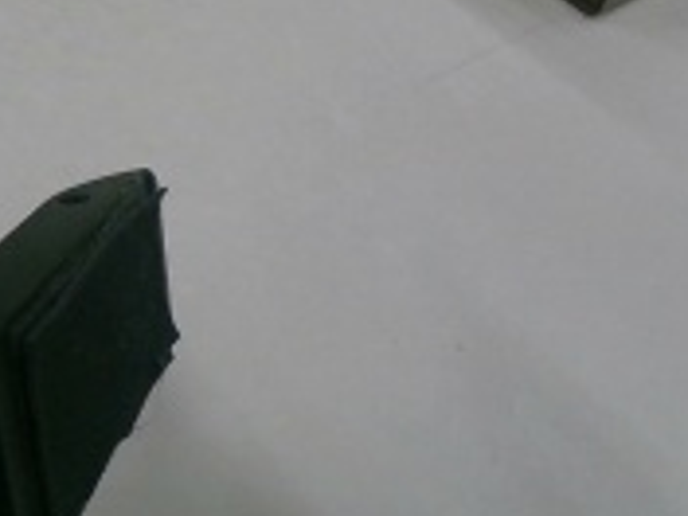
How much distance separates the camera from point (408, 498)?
0.14 meters
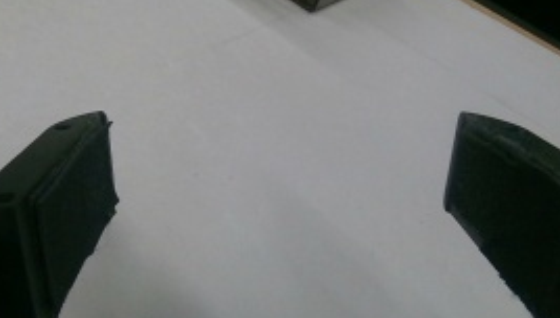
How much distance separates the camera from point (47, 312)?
0.07 meters
